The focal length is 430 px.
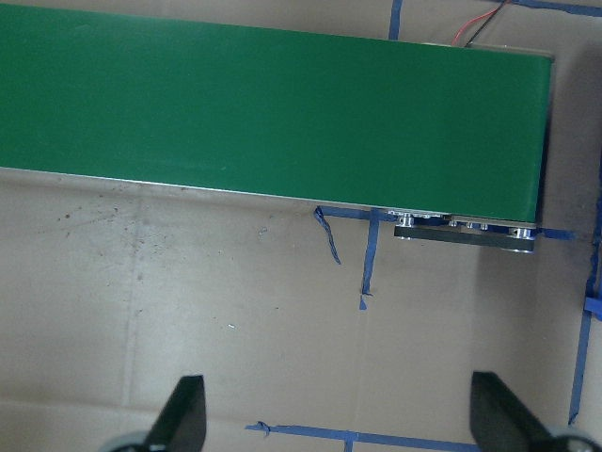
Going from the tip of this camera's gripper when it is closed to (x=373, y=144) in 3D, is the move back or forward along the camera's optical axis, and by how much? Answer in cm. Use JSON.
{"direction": "forward", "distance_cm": 23.5}

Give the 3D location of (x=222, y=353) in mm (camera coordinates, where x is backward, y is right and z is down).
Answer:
(-475, -92, 142)

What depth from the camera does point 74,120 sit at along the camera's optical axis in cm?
39.9

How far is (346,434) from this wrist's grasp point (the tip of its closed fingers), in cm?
36.0

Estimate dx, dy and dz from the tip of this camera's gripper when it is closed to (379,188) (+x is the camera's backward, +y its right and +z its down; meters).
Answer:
(-0.235, 0.055, -0.091)

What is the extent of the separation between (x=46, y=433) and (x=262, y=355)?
25.8 cm

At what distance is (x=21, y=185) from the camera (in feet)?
1.552

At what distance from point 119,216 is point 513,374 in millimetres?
460

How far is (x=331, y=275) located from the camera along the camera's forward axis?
470mm

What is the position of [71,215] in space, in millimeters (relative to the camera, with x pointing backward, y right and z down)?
(-473, -256, -9)

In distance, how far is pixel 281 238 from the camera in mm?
470

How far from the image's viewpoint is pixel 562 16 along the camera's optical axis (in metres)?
0.460

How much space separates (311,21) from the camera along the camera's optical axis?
1.523 ft

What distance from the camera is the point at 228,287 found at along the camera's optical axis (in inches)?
18.61

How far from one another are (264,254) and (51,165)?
0.724 ft

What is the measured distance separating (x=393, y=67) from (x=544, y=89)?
0.454 ft

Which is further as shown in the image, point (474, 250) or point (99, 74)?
point (474, 250)

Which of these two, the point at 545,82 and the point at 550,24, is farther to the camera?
the point at 550,24

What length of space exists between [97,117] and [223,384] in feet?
0.990

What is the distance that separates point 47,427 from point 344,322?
0.351m

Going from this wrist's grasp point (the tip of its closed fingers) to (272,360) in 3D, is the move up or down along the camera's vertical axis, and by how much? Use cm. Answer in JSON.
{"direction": "down", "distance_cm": 8.9}

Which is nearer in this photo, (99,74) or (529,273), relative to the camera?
(99,74)

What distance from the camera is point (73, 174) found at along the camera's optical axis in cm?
39.7

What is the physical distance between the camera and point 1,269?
47.6cm

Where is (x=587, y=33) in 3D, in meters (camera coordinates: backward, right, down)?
(-0.460, 0.299, -0.202)
